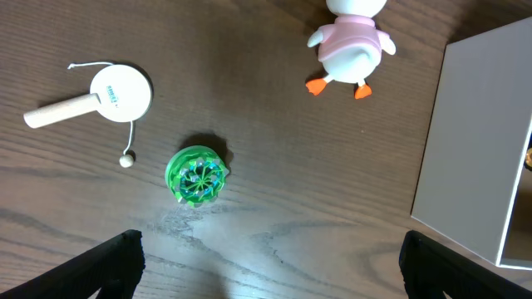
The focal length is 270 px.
Looking at the gripper camera image, is the green toy at 196,169 narrower than 2.6 centimeters? (Y/N) N
Which side of the image would the pink-and-white toy at 353,42 move toward on its way to the green toy at 196,169, the left or the right? Left
vertically in the picture, does the pink-and-white toy at 353,42 go down or up to reach the green toy at 196,169? Down
